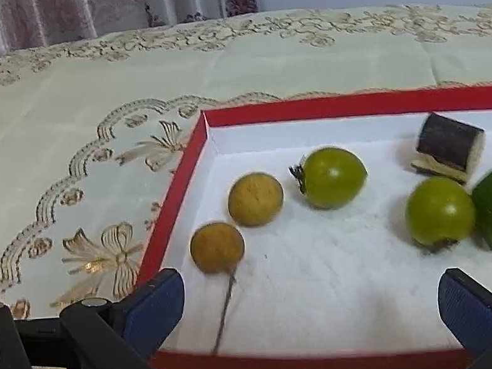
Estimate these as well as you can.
### To grasp the green tomato near <332, 177>, what opening width is needed (metres)?
0.035

### Which of the green tomato near <332, 177> or the red-rimmed white tray is the shorter distance from the camera?
red-rimmed white tray

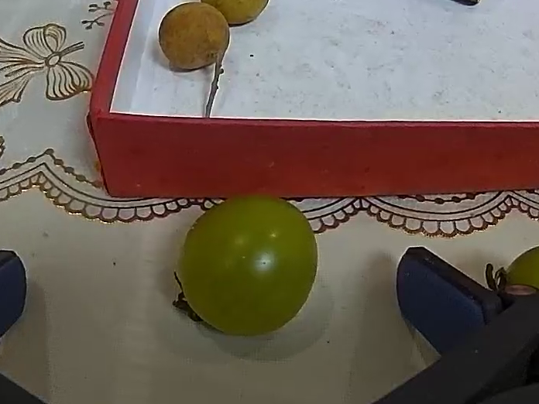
### To grasp the green round fruit near <249, 253>, what opening width is needed (metres)?
0.033

### Which of the red tray or the green round fruit near <249, 253> is the shorter distance from the camera?
green round fruit

